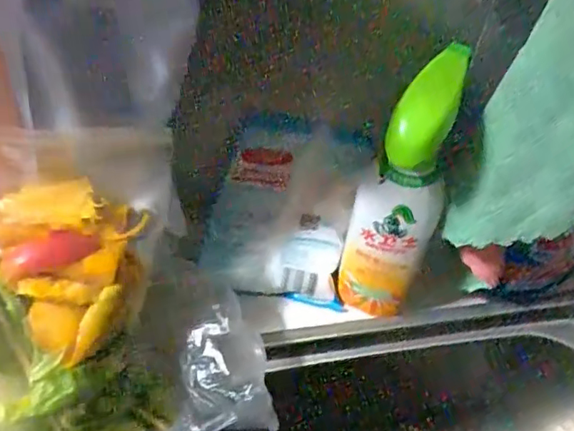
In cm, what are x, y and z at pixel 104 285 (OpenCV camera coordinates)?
(-12.1, 4.6, 36.3)

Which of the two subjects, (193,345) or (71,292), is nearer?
(71,292)

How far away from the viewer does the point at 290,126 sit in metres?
0.423

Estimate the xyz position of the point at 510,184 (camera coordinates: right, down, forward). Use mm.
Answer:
(153, -21, 373)

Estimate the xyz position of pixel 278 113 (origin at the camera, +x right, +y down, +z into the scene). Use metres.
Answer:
(-0.007, -0.075, 0.398)

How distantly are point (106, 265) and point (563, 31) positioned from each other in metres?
0.322

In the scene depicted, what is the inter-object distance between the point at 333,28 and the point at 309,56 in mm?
24

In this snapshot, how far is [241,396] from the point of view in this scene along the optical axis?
15.23 inches

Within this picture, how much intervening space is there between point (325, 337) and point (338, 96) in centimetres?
20.6

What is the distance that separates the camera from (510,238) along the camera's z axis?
385 millimetres

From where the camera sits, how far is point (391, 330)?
48.3 centimetres

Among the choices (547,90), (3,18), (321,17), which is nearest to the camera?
(3,18)

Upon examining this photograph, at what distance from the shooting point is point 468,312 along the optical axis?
49.4 cm

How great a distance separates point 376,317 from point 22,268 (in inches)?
11.31

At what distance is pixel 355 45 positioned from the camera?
0.361 metres

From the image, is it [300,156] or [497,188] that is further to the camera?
[300,156]

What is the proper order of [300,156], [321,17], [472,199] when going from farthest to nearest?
[300,156], [472,199], [321,17]

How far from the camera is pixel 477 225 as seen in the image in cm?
38.5

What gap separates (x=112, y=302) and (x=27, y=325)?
5.3 centimetres

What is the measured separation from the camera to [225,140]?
0.410 meters

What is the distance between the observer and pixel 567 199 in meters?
0.368

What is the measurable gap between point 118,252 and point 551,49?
0.305 meters

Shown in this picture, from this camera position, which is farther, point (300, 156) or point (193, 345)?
point (300, 156)
